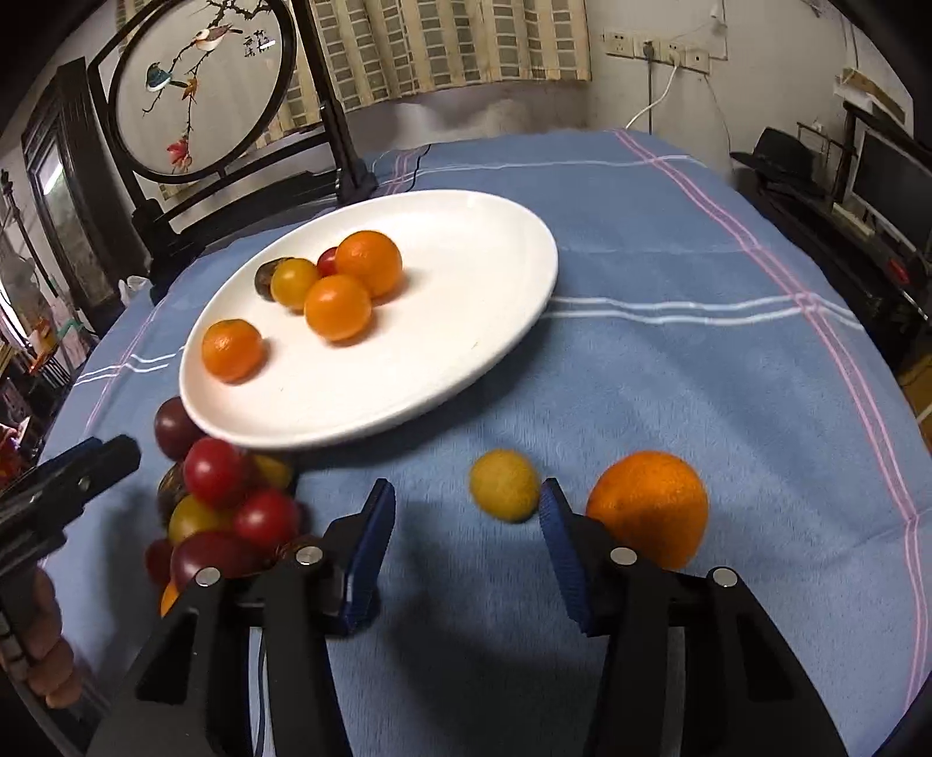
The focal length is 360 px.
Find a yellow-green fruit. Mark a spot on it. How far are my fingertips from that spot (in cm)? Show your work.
Where the fingertips would meet: pixel (471, 494), depth ≈ 12.9 cm
Yellow-green fruit: pixel (502, 479), depth ≈ 12.1 cm
Ahead = object depth - fingertip depth = 12.1 - 12.9 = -0.8 cm
Right of the fingertips ≈ 1.1 cm
Down from the fingertips ≈ -0.8 cm
Distance = √(ahead² + right² + down²) = √((-0.8)² + 1.1² + (-0.8)²) = 1.6 cm
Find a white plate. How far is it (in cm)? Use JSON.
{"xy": [480, 258], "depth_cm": 23.1}
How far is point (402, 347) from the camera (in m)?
0.193
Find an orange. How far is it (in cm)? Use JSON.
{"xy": [652, 503], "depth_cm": 9.0}
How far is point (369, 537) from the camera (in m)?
0.085
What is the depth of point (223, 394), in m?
0.183
